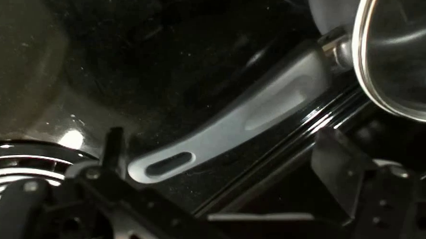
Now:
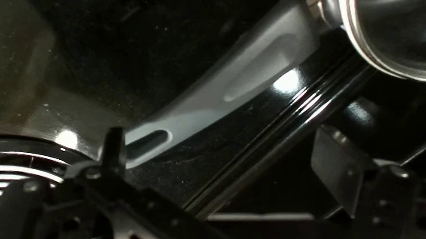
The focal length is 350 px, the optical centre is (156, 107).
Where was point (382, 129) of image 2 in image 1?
[383, 154]
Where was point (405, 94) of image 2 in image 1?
[406, 124]
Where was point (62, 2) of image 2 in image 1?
[98, 26]
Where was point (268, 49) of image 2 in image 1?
[286, 87]
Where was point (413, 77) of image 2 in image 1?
[414, 118]
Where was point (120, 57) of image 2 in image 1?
[145, 77]
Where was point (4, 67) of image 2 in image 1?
[38, 81]
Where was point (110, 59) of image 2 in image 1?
[135, 78]
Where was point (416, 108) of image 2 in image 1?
[416, 137]
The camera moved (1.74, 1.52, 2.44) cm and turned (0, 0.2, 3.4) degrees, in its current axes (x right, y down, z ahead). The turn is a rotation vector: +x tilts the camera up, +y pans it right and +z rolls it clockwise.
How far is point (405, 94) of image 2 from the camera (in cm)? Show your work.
In image 1: (406, 124)
Lens distortion: small
With the camera's turn undone = (406, 124) rotated by (0, -0.2, -3.4) degrees = (405, 109)
Disparity in y = 109 − 94 = 15 px
Pixels from centre = 109 − 107 = 2 px
Depth = (focal length × move down − pixels from centre × move ahead) / disparity = (350 × 1.52 − 2 × 2.44) / 15 = (532 − 4.88) / 15 = 527.12 / 15 = 35.1 cm
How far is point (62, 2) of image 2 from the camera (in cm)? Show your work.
In image 1: (98, 26)
Lens distortion: small
With the camera's turn undone = (98, 26) rotated by (0, -0.2, -3.4) degrees = (92, 30)
Disparity in x = 92 − 62 = 30 px
Pixels from centre = 92 − 156 = -64 px
Depth = (focal length × move right − pixels from centre × move ahead) / disparity = (350 × 1.74 − (-64) × 2.44) / 30 = (609 − (-156.16)) / 30 = 765.16 / 30 = 25.5 cm
